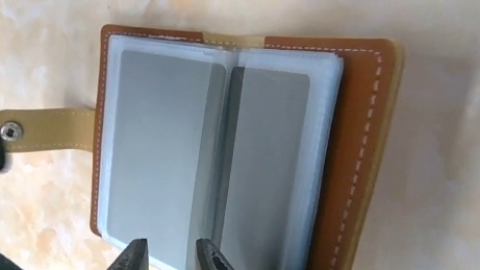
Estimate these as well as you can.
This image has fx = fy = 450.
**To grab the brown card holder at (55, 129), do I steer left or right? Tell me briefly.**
Left.

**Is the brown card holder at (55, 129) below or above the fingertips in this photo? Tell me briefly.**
In the photo, the brown card holder at (55, 129) is above the fingertips.

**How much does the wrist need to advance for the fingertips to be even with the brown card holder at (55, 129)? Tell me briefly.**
Close to 8.4 centimetres.

